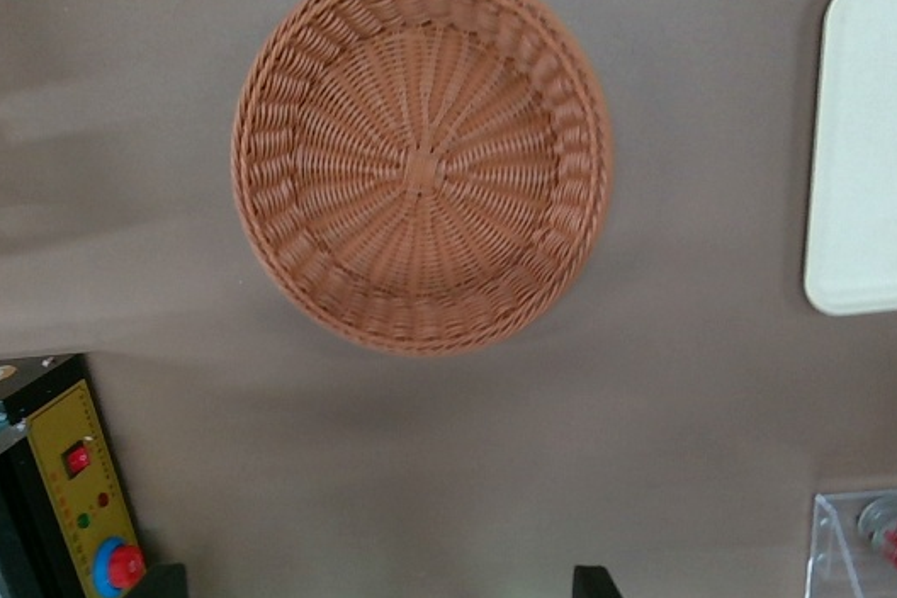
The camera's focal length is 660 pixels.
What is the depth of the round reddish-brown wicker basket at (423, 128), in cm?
50.2
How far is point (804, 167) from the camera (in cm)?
53.6
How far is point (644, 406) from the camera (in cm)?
61.9
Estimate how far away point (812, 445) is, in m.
0.624
